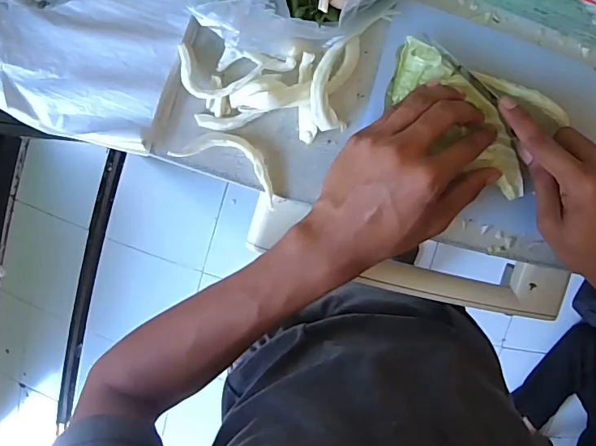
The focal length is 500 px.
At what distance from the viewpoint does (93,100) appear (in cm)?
35.1

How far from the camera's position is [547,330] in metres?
1.425

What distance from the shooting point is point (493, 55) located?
338 millimetres

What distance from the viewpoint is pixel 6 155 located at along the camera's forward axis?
121.4 centimetres

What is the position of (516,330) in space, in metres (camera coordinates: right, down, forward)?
(0.660, 0.361, 1.421)

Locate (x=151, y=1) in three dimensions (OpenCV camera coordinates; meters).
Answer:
(-0.115, -0.165, 0.343)

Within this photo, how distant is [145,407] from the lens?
34.2 cm

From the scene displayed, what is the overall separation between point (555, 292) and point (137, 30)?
1.348 ft

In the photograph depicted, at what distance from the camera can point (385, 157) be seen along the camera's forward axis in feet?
1.004

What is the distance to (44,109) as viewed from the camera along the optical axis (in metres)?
0.354

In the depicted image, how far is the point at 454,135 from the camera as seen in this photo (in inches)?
13.35

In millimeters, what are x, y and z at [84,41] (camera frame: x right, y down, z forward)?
(-170, -135, 348)

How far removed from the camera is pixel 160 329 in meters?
0.368

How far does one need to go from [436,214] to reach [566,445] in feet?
5.292
